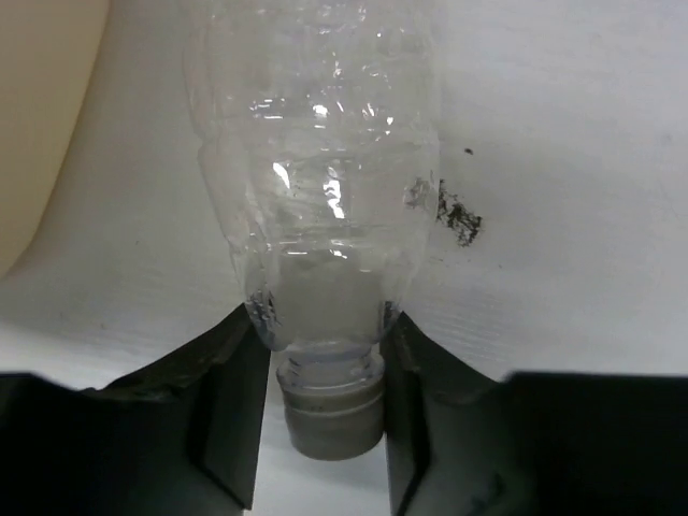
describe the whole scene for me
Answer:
A clear, crinkled plastic bottle sits between two black gripper fingers, with its capped end toward the bottom of the view. Behind it is a whitish surface with a dark smudge to the right of the bottle. The edge of a smooth beige object shows at the upper left.
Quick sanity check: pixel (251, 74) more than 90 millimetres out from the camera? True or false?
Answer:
true
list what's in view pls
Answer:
clear plastic bottle, black gripper fingers, white surface, dark scuff mark, beige object edge
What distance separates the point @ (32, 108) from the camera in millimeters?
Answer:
126 millimetres
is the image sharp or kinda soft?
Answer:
It's a bit soft and grainy, with the gripper fingers blurred most.
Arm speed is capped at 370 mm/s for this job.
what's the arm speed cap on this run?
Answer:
The arm speed is capped at 370 mm/s.
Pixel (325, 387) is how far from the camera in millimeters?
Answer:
112 millimetres
